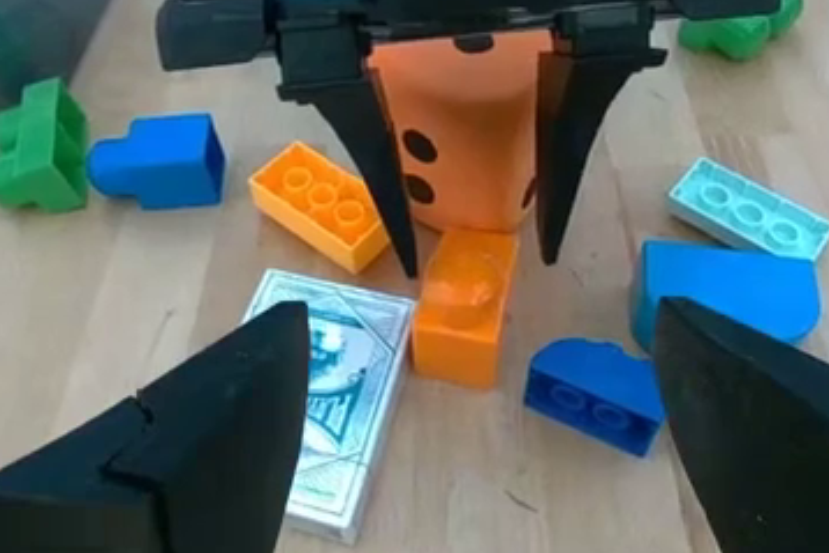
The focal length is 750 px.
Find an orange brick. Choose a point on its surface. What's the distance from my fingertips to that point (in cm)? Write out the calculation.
Where the fingertips would meet: pixel (476, 323), depth ≈ 11.0 cm
Orange brick: pixel (471, 269), depth ≈ 28.2 cm
Forward = object depth - fingertip depth = 28.2 - 11.0 = 17.2 cm
Right of the fingertips ≈ 1.4 cm
Down from the fingertips ≈ 1.0 cm
Straight-line distance = √(forward² + right² + down²) = √(17.2² + 1.4² + 1.0²) = 17.3 cm
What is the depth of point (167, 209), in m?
0.359
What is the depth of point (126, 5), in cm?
47.1
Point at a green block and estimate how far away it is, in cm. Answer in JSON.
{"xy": [38, 130], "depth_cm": 35.3}
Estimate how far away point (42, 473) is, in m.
0.060
